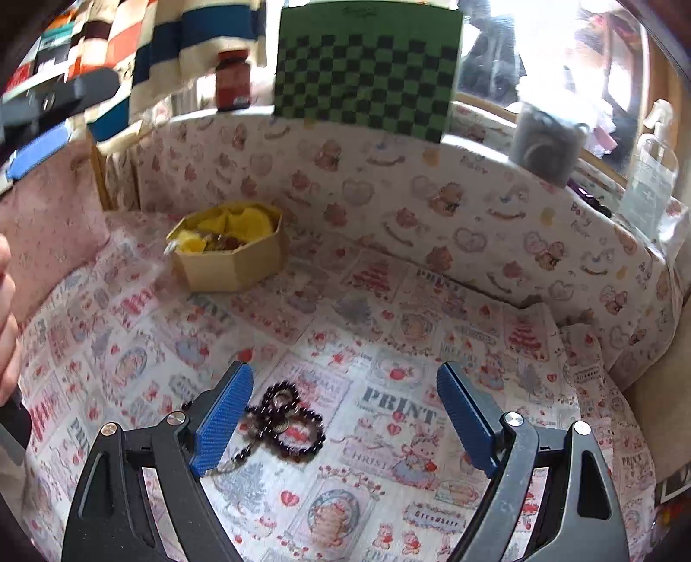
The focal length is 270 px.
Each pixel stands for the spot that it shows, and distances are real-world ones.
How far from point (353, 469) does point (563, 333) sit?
0.289 meters

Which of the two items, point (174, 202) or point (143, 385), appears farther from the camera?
point (174, 202)

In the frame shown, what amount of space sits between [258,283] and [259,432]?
14.0 centimetres

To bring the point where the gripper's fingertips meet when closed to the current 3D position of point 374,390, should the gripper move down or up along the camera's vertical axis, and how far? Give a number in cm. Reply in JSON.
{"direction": "down", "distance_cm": 3.3}

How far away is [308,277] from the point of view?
0.846ft

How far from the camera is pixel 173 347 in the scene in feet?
0.565

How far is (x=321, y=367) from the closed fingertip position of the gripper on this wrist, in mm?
63

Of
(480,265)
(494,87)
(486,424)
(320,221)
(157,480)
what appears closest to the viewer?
(486,424)

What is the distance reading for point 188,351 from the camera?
0.174 m

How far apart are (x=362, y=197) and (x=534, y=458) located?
280 millimetres

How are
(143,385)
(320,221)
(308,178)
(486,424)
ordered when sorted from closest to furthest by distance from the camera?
(486,424) < (143,385) < (308,178) < (320,221)

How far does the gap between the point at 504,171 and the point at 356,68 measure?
16.5 cm

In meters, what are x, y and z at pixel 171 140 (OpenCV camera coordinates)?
(-0.297, -0.258, 0.325)

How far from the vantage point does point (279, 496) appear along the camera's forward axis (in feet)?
0.376

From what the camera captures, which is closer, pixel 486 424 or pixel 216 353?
pixel 486 424

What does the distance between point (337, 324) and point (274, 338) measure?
0.177 ft

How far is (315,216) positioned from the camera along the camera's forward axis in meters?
0.322

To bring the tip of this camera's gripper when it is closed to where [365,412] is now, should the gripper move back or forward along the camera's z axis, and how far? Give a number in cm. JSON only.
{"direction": "forward", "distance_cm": 3.5}

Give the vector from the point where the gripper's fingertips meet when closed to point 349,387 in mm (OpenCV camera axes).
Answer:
(2, 30, 48)

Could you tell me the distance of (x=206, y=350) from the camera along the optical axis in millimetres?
179

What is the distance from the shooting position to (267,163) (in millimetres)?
297

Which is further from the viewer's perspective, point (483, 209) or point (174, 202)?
point (174, 202)

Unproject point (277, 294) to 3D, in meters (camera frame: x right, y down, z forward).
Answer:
(-0.062, 0.003, 0.236)

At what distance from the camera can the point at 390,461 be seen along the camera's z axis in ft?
0.448

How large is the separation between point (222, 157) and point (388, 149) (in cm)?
23.8

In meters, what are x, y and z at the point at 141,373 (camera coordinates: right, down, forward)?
(-0.154, 0.061, 0.149)

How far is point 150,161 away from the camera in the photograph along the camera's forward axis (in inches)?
14.56
